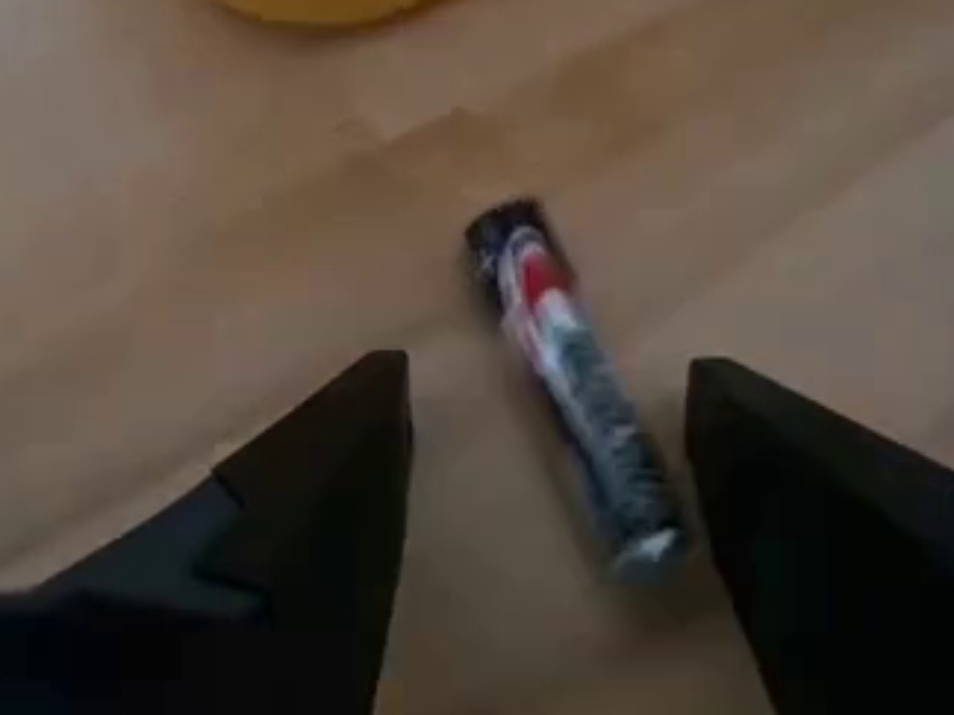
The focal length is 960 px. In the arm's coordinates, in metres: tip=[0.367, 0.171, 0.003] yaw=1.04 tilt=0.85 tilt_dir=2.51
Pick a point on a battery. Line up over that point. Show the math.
Battery: at (519, 263)
Spot straight below the gripper: (545, 395)
Gap right in the picture ≈ -0.004 m
Gap up in the picture ≈ 0.014 m
Picture right, in the arm's axes = (cos(yaw), sin(yaw)) = (cos(1.04), sin(1.04)) = (0.506, 0.862)
Picture up, in the arm's axes = (-sin(yaw), cos(yaw)) = (-0.862, 0.506)
Move = gap right × picture right + gap up × picture up = -0.004 × (0.506, 0.862) + 0.014 × (-0.862, 0.506) = (-0.014, 0.004) m
New position = tip + move = (0.367, 0.171) + (-0.014, 0.004) = (0.353, 0.175) m
Length of the move = √((-0.014)² + 0.004²) = 0.015 m
Lined up before moving (within 0.02 m)? 0.015 < 0.02, so yes
